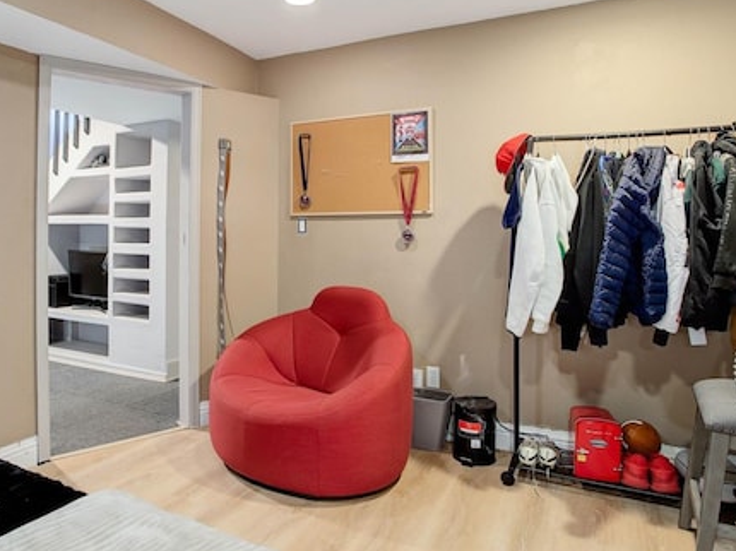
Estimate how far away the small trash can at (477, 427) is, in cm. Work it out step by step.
Edges: (474, 396), (475, 466)
True size ≈ 37.0 cm
Size in the image = sqrt((475 - 474)^2 + (466 - 396)^2) = 70 px
Focal length ≈ 510 px
Depth = focal length * true size / size in the image = 510 * 37.0 / 70 = 269.6 cm
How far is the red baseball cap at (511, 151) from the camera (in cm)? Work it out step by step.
Edges: (524, 132), (498, 173)
True size ≈ 24.0 cm
Size in the image = sqrt((524 - 498)^2 + (173 - 132)^2) = 49 px
Depth = focal length * true size / size in the image = 510 * 24.0 / 49 = 249.8 cm
